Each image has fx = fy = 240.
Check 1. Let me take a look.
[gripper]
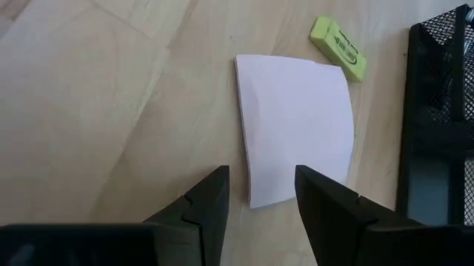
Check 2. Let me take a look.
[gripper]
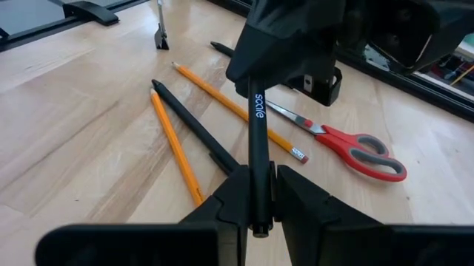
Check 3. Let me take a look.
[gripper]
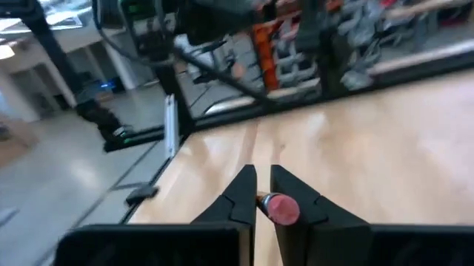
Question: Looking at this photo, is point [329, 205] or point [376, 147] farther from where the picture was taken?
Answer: point [376, 147]

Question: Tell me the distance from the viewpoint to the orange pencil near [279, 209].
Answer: 6.3 cm

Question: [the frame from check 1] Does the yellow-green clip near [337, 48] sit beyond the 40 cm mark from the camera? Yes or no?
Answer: no

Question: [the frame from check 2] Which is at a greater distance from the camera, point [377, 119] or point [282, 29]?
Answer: point [377, 119]

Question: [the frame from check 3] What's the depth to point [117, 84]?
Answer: 474.3 cm

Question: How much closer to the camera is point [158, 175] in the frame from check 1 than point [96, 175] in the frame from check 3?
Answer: 249.1 cm

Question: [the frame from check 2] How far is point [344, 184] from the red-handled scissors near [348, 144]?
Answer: 5.2 cm

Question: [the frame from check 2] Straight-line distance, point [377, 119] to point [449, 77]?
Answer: 420.6 cm

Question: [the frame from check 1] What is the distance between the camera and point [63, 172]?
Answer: 8.0 cm

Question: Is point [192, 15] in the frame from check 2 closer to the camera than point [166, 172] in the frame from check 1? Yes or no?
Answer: no

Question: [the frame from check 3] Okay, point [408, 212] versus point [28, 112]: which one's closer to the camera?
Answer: point [408, 212]

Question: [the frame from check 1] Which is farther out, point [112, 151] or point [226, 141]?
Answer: point [226, 141]

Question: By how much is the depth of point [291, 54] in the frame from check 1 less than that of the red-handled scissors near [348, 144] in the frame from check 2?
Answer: 12.8 cm

